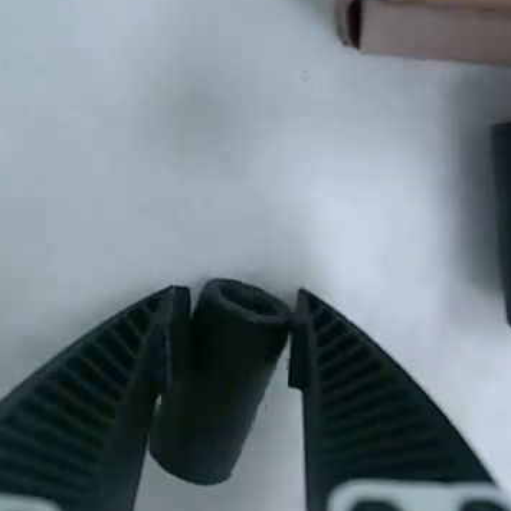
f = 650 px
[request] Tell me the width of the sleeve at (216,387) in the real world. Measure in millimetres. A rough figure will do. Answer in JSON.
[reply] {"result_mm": 17}
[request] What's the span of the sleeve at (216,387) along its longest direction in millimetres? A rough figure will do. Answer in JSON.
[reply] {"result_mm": 45}
